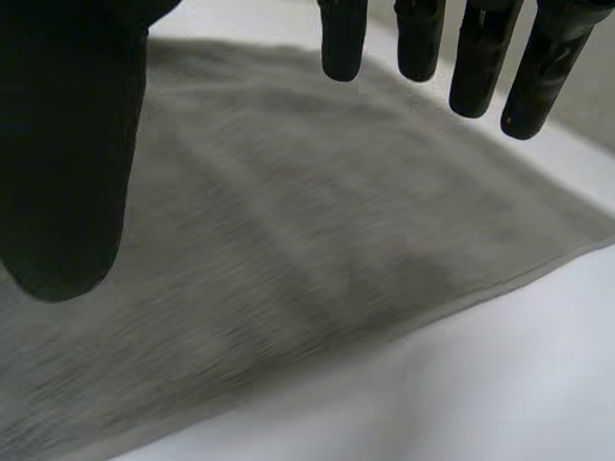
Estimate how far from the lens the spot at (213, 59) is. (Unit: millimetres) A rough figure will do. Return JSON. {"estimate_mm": 467}
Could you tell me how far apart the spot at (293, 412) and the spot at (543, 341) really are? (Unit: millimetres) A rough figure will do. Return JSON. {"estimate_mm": 159}
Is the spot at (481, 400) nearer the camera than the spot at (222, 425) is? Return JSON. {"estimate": false}
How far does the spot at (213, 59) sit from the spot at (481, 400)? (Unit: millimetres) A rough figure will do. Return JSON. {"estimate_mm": 391}
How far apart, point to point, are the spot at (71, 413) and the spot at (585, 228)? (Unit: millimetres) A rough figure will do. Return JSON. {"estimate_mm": 391}
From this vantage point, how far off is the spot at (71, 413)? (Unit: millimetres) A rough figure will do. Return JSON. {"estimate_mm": 168}
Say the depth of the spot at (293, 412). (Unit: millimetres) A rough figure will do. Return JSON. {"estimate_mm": 193}
